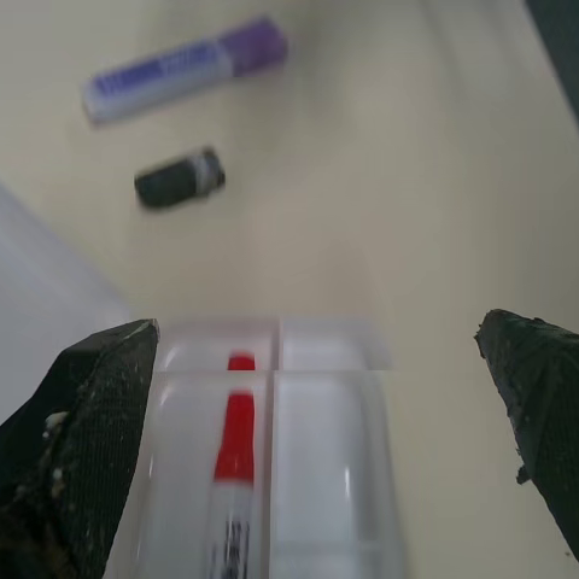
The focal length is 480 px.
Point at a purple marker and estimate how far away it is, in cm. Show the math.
Location: (255, 47)
Endpoints: (85, 106), (283, 36)
Apparent size = √((283 - 85)² + (106 - 36)²) = 210 px
Real size ≈ 11.2 cm
Depth = focal length · real size / apparent size = 480 · 11.2 / 210 = 25.6 cm
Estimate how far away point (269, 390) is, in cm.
17.5
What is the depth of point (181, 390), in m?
0.174
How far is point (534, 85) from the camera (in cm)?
26.3
